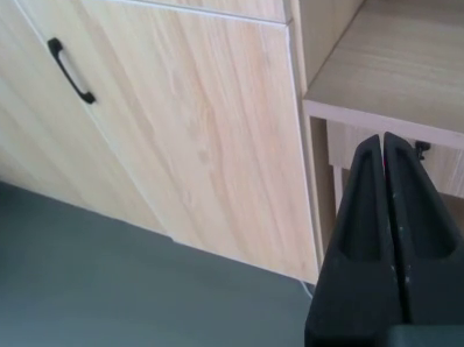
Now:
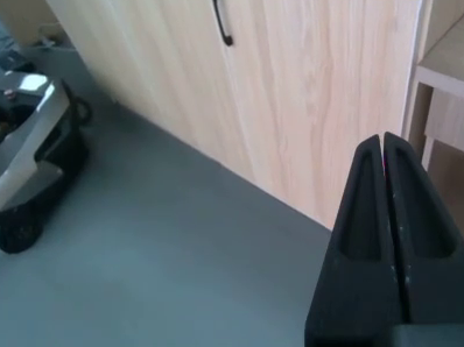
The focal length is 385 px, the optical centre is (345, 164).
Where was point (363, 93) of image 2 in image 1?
[254, 134]
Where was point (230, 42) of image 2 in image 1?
[91, 99]
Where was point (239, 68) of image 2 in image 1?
[111, 124]
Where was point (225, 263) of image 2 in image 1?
[150, 335]
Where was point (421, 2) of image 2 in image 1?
[289, 35]
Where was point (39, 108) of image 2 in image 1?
out of view
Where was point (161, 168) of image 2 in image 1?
[54, 241]
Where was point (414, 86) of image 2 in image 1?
[306, 121]
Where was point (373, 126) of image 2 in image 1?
[274, 163]
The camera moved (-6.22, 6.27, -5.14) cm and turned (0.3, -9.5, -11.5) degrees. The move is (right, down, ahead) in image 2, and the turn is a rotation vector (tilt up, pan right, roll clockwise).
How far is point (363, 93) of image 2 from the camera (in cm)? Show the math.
Match in image 1: (254, 134)
Lens distortion: small
Corrected for the turn = (254, 134) rotated by (-0.3, 9.5, 11.5) degrees = (326, 126)
Parallax in x = 326 - 363 = -37 px
Pixels from centre = 326 - 345 = -19 px
Depth = (focal length * move right - pixels from centre * move ahead) / parallax = (385 * (-6.22) - (-19) * (-5.14)) / (-37) = (-2394.7 - 97.66) / (-37) = -2492.36 / (-37) = 67.4 cm
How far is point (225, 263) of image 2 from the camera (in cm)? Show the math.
Match in image 1: (150, 335)
Lens distortion: small
Corrected for the turn = (150, 335) rotated by (-0.3, 9.5, 11.5) degrees = (197, 292)
Parallax in y = 292 - 263 = 29 px
Pixels from centre = 292 - 164 = 128 px
Depth = (focal length * move down - pixels from centre * move ahead) / parallax = (385 * 6.27 - 128 * (-5.14)) / 29 = (2413.95 - (-657.92)) / 29 = 3071.87 / 29 = 105.9 cm
